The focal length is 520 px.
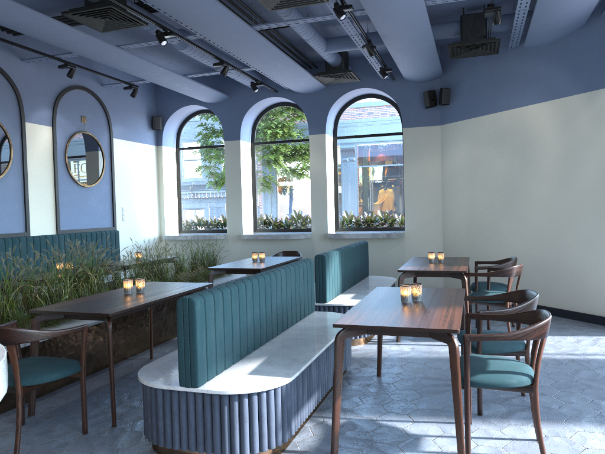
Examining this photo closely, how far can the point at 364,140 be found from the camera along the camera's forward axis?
9.17 m

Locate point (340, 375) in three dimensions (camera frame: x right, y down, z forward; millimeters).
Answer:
(216, 852, 3017)

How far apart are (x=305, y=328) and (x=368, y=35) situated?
444 cm

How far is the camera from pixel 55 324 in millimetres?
4559

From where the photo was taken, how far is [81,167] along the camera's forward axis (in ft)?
26.2

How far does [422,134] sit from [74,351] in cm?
606

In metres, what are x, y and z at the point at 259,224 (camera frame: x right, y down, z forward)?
(-0.81, -0.04, 9.87)

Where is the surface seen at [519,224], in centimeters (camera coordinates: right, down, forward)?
(289, -3, 700)

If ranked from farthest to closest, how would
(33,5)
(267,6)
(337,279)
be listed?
(33,5), (337,279), (267,6)

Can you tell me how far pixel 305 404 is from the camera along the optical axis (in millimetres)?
3340

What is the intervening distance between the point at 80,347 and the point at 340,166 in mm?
5873

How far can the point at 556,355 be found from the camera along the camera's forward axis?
486cm

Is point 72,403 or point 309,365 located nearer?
point 309,365

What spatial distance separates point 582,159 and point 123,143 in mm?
6978

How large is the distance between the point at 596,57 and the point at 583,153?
1.09m

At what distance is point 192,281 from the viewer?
693cm

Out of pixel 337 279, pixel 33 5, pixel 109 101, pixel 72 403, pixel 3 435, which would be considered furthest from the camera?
pixel 109 101

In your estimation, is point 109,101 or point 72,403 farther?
point 109,101

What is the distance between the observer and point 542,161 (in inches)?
261

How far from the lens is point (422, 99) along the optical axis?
8.35 m

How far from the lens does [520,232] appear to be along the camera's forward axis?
6983 millimetres

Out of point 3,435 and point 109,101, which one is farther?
point 109,101

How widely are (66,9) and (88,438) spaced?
5.19 m
